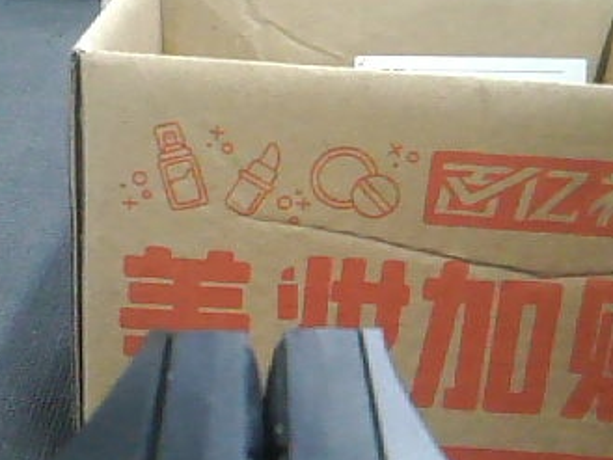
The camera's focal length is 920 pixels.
Estimate the distance between the camera and point (140, 231). Tell me briefly. Maybe 269 millimeters.
For this image, is the camera closer to point (21, 211) or not, when compared with point (392, 202)? Nope.
Depth estimate for point (438, 69), please. Answer in a sentence. Point (438, 69) sits about 389 millimeters away.
Tell me which of point (60, 265) and point (315, 131) sits nearer to the lens. Answer in a sentence. Point (315, 131) is nearer.
Is point (0, 131) more distant from the camera than 1000 millimeters? Nope.
Please give distance of point (392, 202) from point (438, 69). Tell me briefly. Best guess: 140 millimeters.
How far from point (0, 131) is point (140, 231)? Tell me briefly. Looks like 369 millimeters.
Tell me how far it is between point (21, 211) and point (315, 131). Tell me briefly. ~286 millimeters
